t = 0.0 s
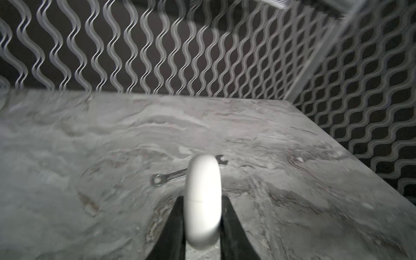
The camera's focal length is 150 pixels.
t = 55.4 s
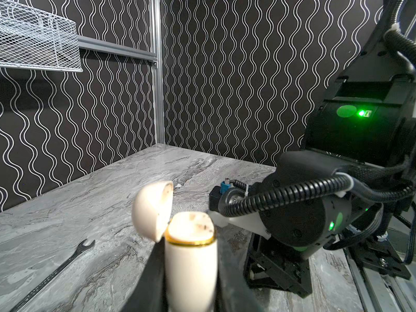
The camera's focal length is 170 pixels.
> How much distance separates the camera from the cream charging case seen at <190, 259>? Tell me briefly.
I'd estimate 6.4cm.
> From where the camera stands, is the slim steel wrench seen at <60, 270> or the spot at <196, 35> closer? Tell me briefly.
Should be the slim steel wrench seen at <60, 270>.
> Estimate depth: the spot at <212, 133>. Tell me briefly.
82.3cm.
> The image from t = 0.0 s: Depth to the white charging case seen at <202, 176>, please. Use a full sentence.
The camera is 8.1cm from the white charging case seen at <202, 176>.
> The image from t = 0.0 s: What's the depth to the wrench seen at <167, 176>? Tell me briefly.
Close to 28.9cm.
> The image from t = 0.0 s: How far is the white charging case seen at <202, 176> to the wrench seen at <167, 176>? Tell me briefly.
~23.2cm
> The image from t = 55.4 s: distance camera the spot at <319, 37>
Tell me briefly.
Close to 56.2cm.
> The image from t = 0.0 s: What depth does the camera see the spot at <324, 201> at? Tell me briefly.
About 35.0cm from the camera.
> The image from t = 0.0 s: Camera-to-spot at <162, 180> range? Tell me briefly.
Estimated at 28.0cm.
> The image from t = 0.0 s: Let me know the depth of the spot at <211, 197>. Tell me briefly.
That's 7.5cm.
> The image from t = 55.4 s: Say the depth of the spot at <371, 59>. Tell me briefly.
I'd estimate 19.5cm.
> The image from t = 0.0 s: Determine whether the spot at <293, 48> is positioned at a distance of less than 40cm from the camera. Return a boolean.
False
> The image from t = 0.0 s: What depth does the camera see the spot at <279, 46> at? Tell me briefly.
59.8cm from the camera.
